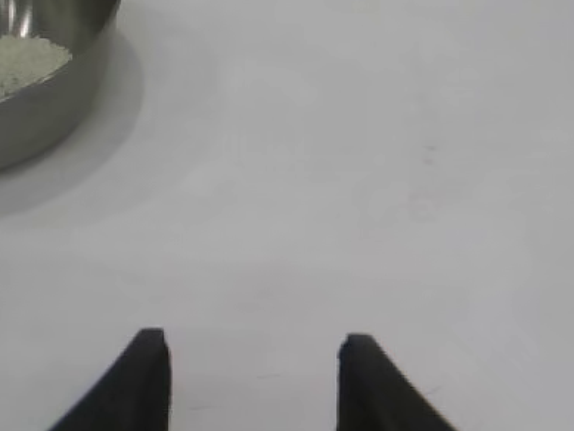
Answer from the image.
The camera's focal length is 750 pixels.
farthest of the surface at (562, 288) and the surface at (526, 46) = surface at (526, 46)
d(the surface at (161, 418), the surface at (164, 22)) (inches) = 15.3
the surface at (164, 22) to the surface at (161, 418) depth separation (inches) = 14.0
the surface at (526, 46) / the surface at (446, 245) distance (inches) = 6.4
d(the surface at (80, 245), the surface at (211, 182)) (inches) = 2.8
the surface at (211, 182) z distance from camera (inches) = 15.0
